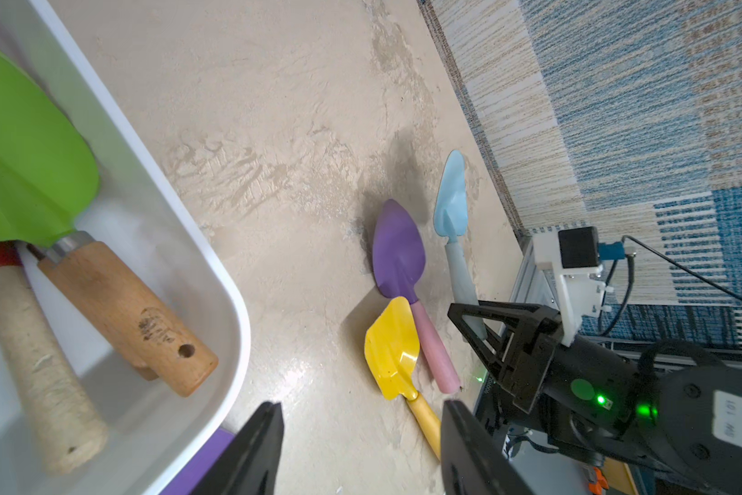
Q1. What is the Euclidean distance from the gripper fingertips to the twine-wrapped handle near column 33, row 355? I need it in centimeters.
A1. 14.7

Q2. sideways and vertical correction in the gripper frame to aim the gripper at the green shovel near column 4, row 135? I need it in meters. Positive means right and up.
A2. -0.165, 0.067

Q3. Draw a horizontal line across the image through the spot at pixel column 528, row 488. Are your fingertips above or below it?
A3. above

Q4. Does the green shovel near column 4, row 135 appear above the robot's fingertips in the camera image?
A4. yes

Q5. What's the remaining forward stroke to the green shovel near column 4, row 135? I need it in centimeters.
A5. 8.3

